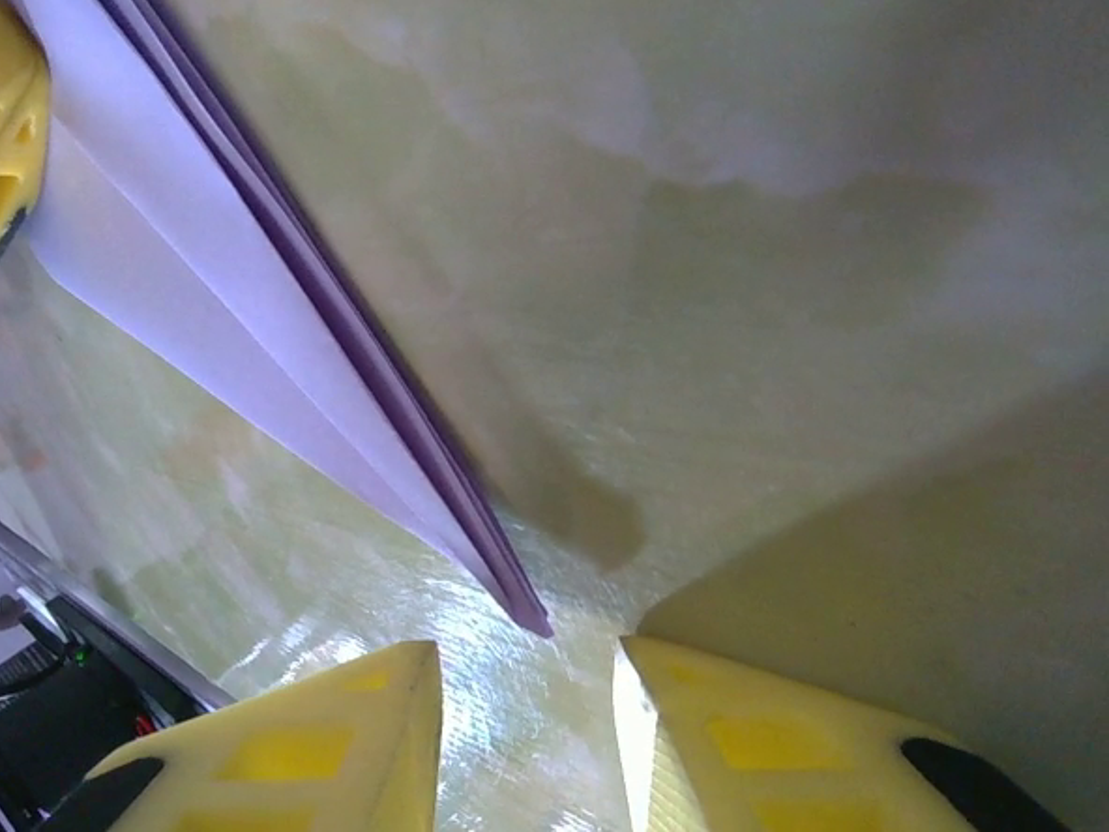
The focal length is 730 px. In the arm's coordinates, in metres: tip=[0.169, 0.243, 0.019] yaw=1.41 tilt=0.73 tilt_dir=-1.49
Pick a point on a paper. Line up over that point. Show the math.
Paper: at (145, 231)
Spot straight below the gripper: (568, 627)
Offset right in the image ≈ -0.084 m
Offset up in the image ≈ 0.038 m
Image right, in the arm's axes = (cos(yaw), sin(yaw)) = (cos(1.41), sin(1.41)) = (0.160, 0.987)
Image up, in the arm's axes = (-sin(yaw), cos(yaw)) = (-0.987, 0.160)
Move = offset right · image right + offset up · image up = -0.084 · (0.160, 0.987) + 0.038 · (-0.987, 0.160) = (-0.051, -0.077) m
Goal = tip + move = (0.169, 0.243) + (-0.051, -0.077) = (0.118, 0.166) m
Distance to move = √((-0.051)² + (-0.077)²) = 0.092 m
Lined up before moving (within 0.02 m)? 0.092 ≥ 0.02, so no
